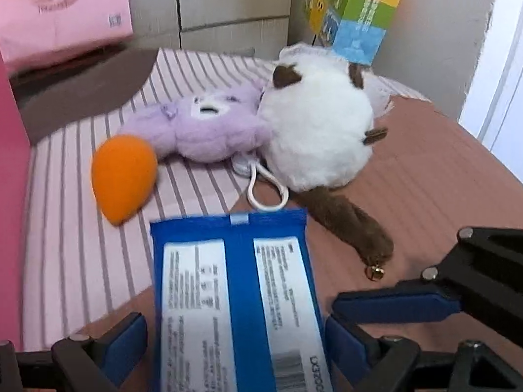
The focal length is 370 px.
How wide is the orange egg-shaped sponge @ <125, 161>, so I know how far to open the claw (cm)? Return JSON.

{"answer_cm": 3.7}

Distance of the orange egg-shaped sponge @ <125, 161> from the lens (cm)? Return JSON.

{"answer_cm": 19.7}

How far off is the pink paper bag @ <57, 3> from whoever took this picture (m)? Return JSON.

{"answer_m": 0.587}

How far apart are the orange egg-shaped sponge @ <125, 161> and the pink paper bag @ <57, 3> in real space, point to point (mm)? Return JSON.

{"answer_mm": 658}

